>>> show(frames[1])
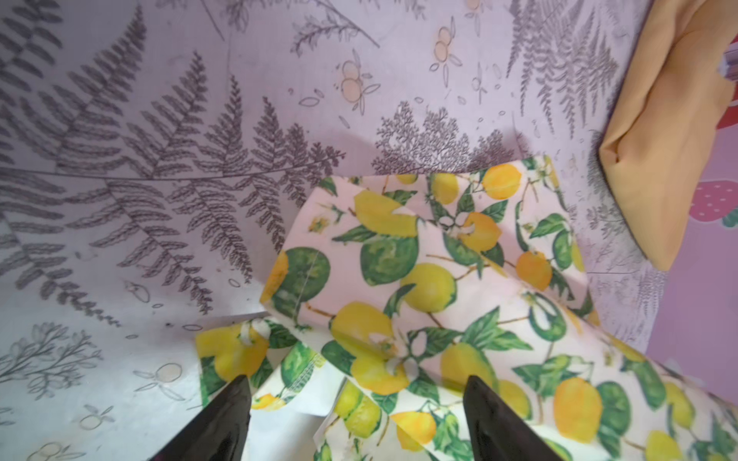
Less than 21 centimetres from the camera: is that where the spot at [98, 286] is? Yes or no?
Yes
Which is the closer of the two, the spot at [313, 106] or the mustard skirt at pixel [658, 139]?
spot at [313, 106]
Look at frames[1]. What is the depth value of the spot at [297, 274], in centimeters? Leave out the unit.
10.0
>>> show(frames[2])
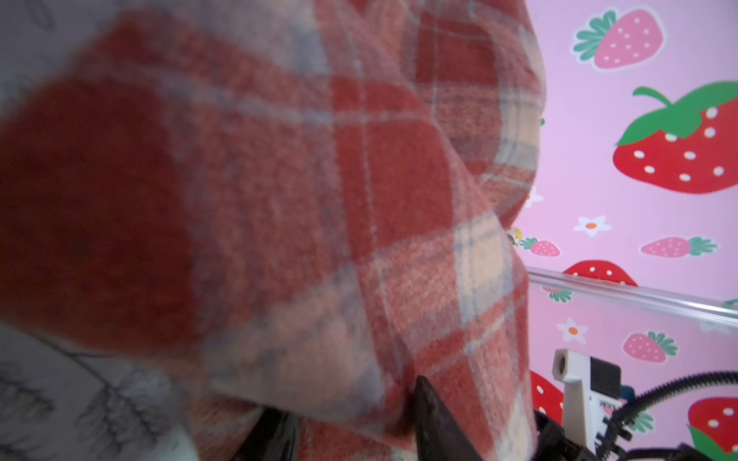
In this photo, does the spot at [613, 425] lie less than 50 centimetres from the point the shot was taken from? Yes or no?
Yes
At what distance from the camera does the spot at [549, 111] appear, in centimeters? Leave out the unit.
44.3
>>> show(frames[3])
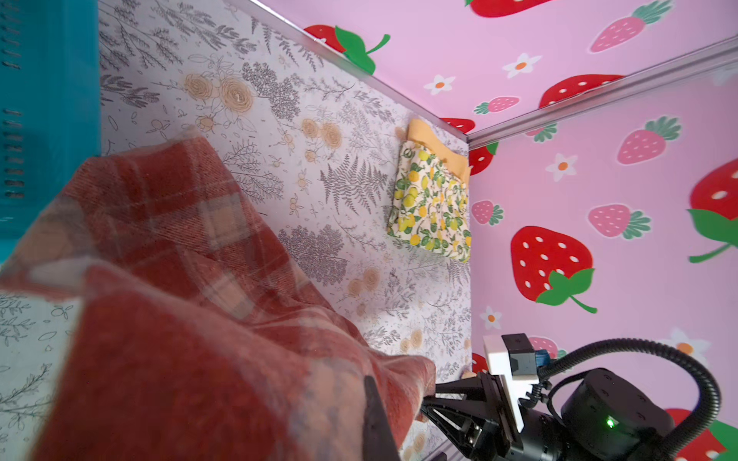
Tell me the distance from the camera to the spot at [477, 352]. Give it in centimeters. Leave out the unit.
74.1
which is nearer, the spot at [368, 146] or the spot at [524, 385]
spot at [524, 385]
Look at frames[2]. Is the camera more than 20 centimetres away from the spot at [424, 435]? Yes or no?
No
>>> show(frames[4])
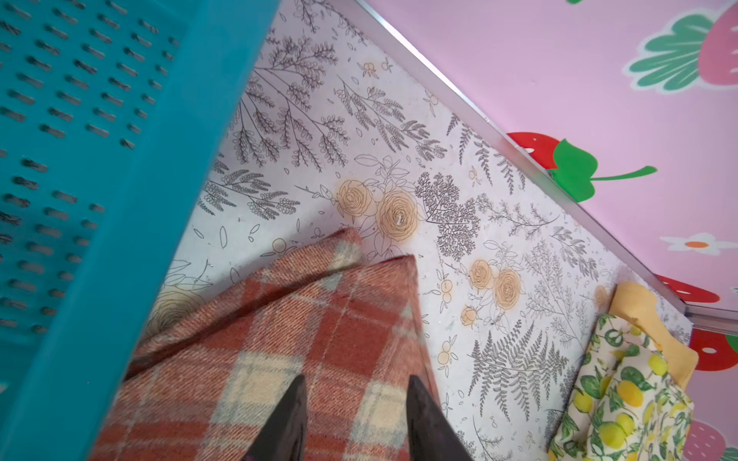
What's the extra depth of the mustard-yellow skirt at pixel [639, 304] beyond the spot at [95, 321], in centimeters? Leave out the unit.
26.5
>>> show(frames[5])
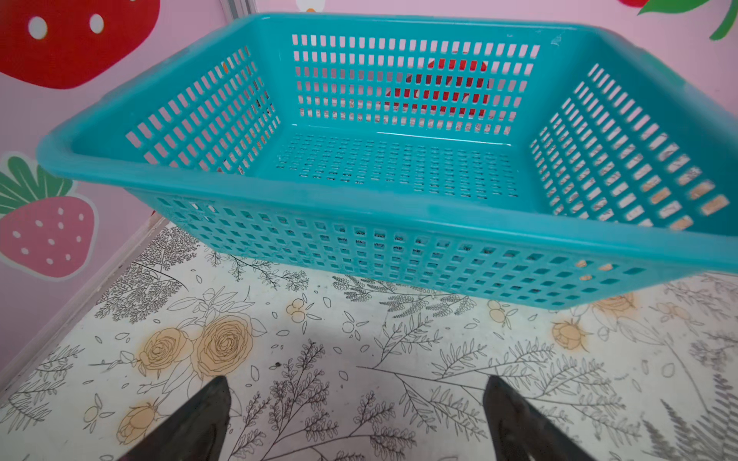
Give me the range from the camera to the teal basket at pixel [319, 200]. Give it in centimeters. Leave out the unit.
10.2
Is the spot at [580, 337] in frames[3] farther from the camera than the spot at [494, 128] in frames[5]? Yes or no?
Yes
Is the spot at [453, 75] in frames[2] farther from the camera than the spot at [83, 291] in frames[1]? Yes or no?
Yes
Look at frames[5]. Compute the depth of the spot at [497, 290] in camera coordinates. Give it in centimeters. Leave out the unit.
16.6
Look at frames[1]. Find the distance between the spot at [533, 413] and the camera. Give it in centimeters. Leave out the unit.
9.9
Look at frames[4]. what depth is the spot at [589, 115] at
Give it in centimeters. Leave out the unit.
23.2
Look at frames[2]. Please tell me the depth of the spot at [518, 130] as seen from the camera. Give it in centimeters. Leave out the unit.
14.3
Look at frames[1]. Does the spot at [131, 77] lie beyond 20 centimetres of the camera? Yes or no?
No
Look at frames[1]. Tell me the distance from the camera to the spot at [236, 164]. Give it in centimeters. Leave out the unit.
10.3
